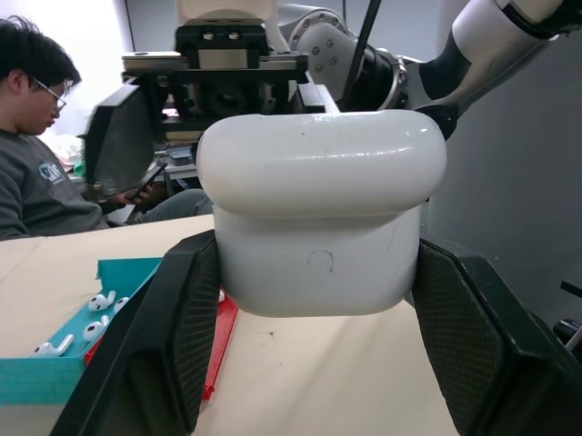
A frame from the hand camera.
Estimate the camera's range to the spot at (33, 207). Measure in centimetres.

86.9 cm

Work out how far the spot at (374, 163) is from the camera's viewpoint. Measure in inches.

2.8 in

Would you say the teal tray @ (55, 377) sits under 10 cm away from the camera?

No

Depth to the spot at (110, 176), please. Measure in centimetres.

10.1 cm

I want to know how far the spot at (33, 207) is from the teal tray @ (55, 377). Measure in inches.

31.7 in

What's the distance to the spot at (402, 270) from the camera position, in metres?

0.086 m

